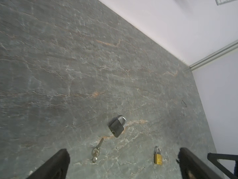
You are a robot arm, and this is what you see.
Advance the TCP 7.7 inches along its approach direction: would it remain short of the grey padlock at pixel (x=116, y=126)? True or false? False.
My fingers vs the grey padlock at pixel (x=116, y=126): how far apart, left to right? 0.4 inches to the left, roughly.
